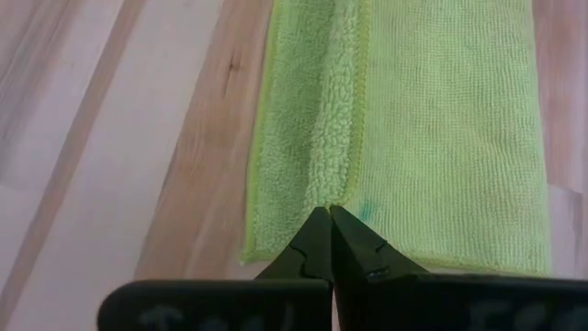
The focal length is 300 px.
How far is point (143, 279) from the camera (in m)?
0.121
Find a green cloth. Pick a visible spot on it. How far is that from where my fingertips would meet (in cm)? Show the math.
Where the fingertips would meet: at (324, 218), depth ≈ 10.9 cm
Green cloth: at (397, 137), depth ≈ 14.6 cm
Forward = object depth - fingertip depth = 14.6 - 10.9 = 3.7 cm
Right of the fingertips ≈ 3.9 cm
Down from the fingertips ≈ -3.3 cm
Total distance = sqrt(forward^2 + right^2 + down^2) = sqrt(3.7^2 + 3.9^2 + (-3.3)^2) = 6.3 cm
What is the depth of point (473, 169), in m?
0.147
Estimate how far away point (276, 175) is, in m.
0.135
